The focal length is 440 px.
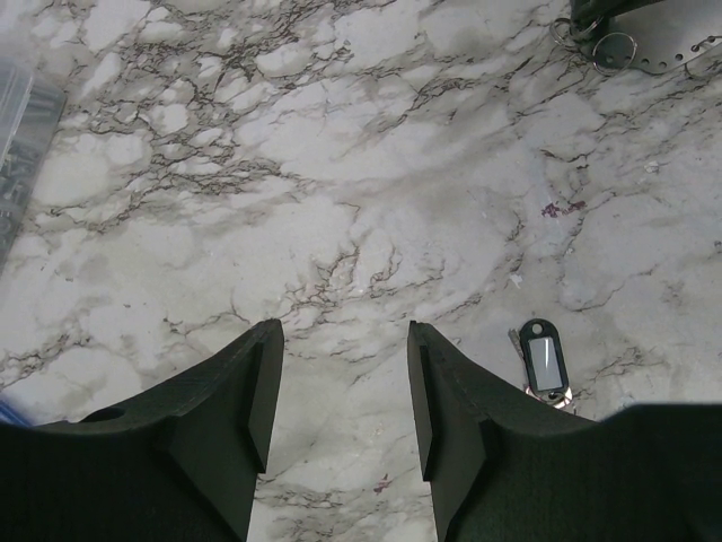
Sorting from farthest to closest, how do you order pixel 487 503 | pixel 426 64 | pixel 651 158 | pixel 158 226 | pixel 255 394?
1. pixel 158 226
2. pixel 426 64
3. pixel 651 158
4. pixel 255 394
5. pixel 487 503

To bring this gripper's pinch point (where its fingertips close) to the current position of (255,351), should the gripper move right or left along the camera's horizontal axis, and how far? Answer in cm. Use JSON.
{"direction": "left", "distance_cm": 2.2}

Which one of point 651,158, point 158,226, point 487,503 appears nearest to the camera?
point 487,503

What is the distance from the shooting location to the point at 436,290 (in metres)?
0.278

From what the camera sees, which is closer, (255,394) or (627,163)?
(255,394)

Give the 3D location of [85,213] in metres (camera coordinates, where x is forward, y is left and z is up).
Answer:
(0.330, 0.210, 0.047)

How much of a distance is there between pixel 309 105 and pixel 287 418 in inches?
8.28

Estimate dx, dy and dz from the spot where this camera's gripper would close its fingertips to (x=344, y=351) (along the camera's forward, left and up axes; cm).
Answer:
(13.8, 0.6, -3.0)

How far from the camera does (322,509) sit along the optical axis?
0.285 m

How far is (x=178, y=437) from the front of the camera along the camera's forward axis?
0.227ft

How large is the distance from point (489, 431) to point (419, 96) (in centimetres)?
26.2

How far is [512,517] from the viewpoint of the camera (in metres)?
0.060

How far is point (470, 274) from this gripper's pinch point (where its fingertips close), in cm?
14.6

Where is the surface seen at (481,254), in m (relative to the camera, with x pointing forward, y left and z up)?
(0.273, -0.072, 0.014)

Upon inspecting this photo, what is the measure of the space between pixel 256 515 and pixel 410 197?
0.234 metres

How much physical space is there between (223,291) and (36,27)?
266 millimetres

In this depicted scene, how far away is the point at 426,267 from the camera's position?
279 millimetres

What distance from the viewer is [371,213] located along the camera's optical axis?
0.288 meters

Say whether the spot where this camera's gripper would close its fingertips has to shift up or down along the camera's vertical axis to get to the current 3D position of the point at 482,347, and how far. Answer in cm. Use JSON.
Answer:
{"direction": "down", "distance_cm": 2.4}

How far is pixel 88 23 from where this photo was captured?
337 millimetres

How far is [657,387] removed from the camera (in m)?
0.251

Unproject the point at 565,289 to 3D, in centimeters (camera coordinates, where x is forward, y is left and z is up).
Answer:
(26.3, -12.0, -0.8)

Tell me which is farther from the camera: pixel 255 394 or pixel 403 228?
pixel 403 228

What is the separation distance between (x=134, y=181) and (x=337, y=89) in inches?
6.41

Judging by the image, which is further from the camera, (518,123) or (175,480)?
(518,123)

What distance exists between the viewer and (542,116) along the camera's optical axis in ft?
0.886
